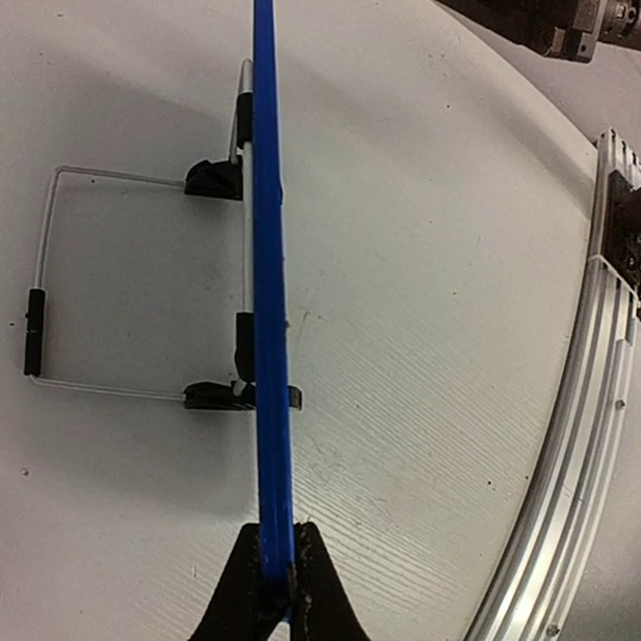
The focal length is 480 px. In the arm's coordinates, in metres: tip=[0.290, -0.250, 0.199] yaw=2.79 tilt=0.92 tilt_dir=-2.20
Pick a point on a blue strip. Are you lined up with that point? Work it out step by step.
Blue strip: at (270, 302)
Going straight down, the gripper lands at: (177, 511)
Gap right in the image ≈ -0.010 m, ignoring height (the point only appears right of the landing spot because of the viewpoint)
Gap up in the image ≈ 0.044 m
Image right, in the arm's axes = (cos(yaw), sin(yaw)) = (cos(2.79), sin(2.79)) = (-0.939, 0.344)
Image up, in the arm's axes = (-sin(yaw), cos(yaw)) = (-0.344, -0.939)
Move = gap right × image right + gap up × image up = -0.010 × (-0.939, 0.344) + 0.044 × (-0.344, -0.939) = (-0.006, -0.045) m
New position = tip + move = (0.290, -0.250) + (-0.006, -0.045) = (0.284, -0.295) m
Length of the move = √((-0.006)² + (-0.045)²) = 0.045 m
Lined up (within 0.02 m)? 0.045 ≥ 0.02, so no
